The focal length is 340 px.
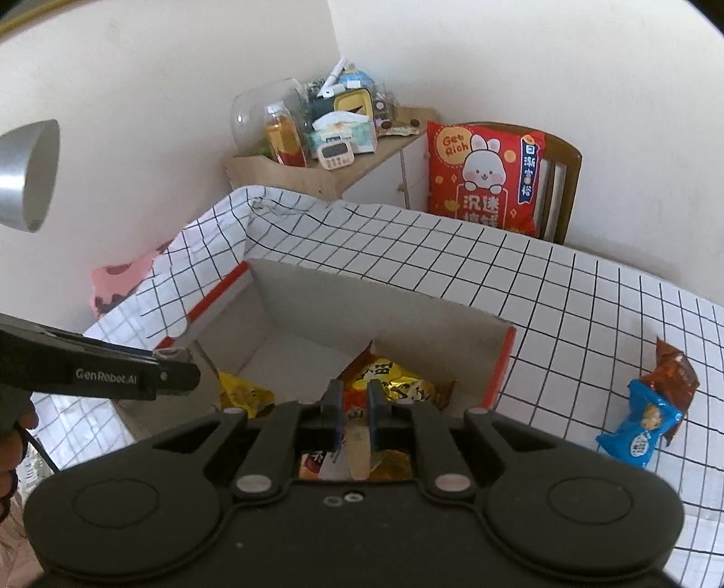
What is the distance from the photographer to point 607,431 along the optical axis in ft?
0.785

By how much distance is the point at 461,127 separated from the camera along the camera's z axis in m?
0.851

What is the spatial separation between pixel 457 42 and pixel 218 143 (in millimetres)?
756

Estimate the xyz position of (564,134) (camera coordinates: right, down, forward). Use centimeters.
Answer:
(62.1, -52.3, 76.2)

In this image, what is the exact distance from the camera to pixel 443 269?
1.462ft

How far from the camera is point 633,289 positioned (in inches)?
13.79

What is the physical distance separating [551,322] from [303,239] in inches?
16.15

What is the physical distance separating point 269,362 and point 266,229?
11.64 inches

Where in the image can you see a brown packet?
[677,371]

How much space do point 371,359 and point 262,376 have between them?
13.9 cm

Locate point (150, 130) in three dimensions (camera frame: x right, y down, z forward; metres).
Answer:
(-0.446, -0.390, 0.556)

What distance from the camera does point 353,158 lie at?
0.708 metres

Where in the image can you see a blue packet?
(643,434)

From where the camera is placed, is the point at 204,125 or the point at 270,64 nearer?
the point at 204,125

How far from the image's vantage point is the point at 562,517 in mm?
41

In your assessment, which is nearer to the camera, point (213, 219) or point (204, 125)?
point (213, 219)

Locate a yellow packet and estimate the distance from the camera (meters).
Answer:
(247, 394), 0.305 meters

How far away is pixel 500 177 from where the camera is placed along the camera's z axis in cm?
84.1

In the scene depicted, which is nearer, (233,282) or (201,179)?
(233,282)

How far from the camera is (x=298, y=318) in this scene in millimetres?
370
